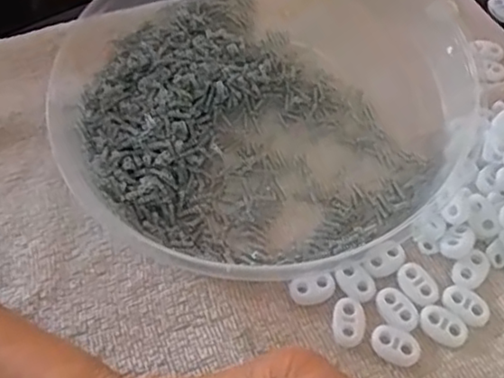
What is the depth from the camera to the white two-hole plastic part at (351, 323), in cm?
29.7
